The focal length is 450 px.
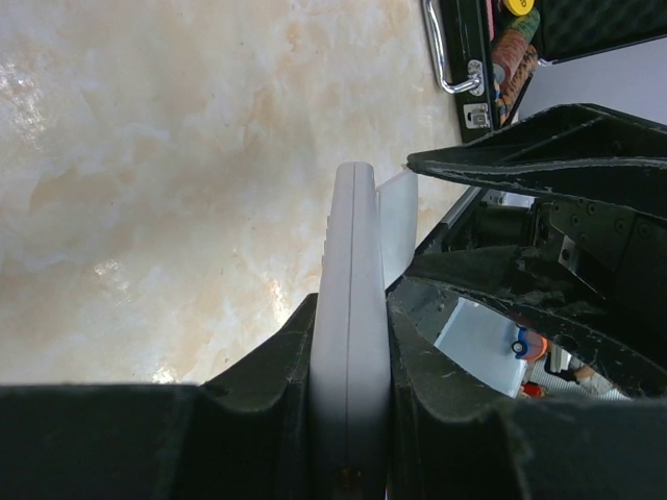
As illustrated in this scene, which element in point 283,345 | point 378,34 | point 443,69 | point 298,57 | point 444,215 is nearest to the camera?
point 283,345

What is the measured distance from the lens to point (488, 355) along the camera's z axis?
726 millimetres

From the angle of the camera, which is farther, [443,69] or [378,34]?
[443,69]

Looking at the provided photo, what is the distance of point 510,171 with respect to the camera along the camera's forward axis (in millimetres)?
168

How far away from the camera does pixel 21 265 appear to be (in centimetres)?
15.9

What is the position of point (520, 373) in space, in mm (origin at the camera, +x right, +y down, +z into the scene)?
(396, 261, 935)

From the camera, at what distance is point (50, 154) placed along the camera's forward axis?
162 millimetres

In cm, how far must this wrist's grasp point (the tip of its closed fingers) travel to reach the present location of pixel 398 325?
3.1

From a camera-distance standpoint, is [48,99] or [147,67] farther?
[147,67]

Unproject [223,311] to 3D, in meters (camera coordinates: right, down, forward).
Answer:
(-0.058, 0.033, 0.240)

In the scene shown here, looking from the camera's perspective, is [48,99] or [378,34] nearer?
[48,99]

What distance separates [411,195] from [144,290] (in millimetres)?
123

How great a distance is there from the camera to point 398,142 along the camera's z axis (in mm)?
376

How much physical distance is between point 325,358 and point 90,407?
0.058 metres

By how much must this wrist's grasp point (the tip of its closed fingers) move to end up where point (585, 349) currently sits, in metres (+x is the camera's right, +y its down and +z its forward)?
(0.096, 0.021, 0.027)

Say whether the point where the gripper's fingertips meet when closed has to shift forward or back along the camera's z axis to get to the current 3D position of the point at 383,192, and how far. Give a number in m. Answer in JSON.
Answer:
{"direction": "forward", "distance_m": 0.027}

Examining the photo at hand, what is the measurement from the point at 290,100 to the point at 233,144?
0.166ft

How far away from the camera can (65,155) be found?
0.543 feet

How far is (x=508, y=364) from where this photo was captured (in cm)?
85.7

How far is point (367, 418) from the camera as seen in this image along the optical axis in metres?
0.084

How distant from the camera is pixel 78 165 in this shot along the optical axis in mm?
170

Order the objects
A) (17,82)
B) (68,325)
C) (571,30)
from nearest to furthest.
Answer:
(17,82)
(68,325)
(571,30)

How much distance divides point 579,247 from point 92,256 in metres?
0.212

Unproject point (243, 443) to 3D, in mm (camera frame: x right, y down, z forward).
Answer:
(-10, 21, 48)

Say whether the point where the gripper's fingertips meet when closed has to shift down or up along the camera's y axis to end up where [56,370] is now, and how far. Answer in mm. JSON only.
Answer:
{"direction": "down", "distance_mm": 26}

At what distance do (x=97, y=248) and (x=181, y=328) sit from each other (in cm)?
5.8

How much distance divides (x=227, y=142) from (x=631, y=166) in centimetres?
17.4
